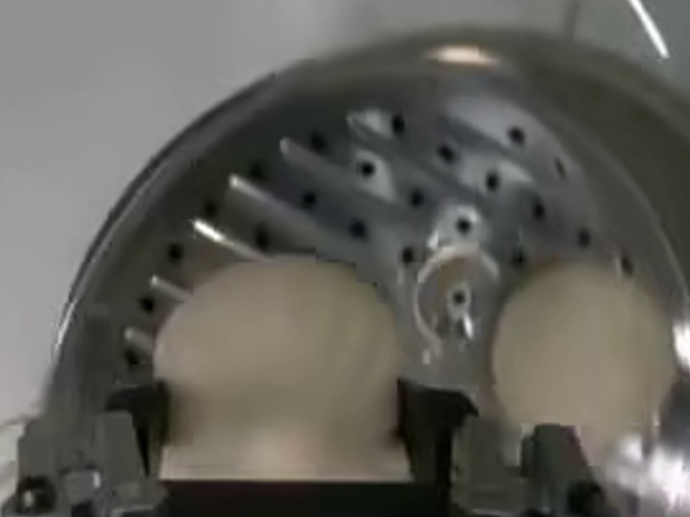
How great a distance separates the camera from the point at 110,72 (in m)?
0.459

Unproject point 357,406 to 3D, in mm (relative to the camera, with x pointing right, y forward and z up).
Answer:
(3, 233, -40)

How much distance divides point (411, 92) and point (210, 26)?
0.170 m

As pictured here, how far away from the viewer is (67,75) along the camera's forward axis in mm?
453

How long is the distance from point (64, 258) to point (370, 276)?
0.652ft

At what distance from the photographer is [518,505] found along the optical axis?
0.532ft

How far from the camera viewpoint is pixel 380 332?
0.793 feet

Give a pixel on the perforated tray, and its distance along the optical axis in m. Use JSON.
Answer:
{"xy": [378, 189], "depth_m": 0.358}

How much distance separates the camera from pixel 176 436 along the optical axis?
0.226 m

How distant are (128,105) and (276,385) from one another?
0.285 metres

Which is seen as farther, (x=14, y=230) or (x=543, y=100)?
(x=14, y=230)

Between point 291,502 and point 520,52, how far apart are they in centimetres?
18.8

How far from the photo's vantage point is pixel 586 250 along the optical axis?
1.268 feet

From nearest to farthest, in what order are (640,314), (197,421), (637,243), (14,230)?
(197,421)
(640,314)
(637,243)
(14,230)

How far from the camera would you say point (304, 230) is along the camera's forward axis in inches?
13.79

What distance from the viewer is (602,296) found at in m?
0.349

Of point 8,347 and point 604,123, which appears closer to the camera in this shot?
point 604,123

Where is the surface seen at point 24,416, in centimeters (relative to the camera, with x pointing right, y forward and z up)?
(-18.1, 45.8, -8.9)
